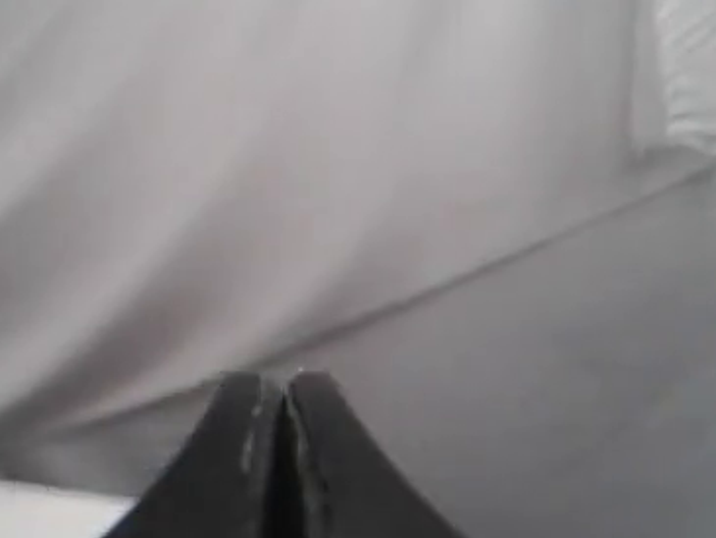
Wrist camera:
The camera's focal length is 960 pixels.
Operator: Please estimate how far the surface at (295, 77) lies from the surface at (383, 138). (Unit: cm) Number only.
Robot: 12.6
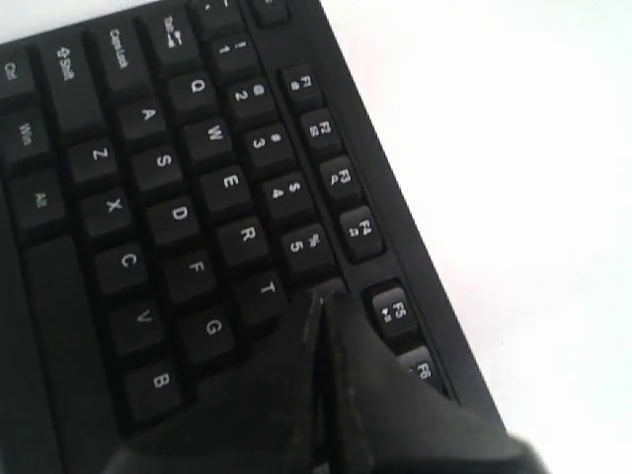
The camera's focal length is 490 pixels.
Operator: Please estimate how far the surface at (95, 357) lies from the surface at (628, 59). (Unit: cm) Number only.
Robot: 24.5
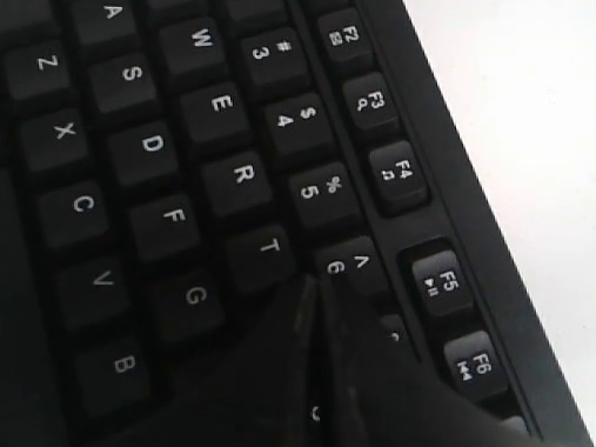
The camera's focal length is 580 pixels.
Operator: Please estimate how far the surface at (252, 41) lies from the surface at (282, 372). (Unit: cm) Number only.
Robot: 9.6
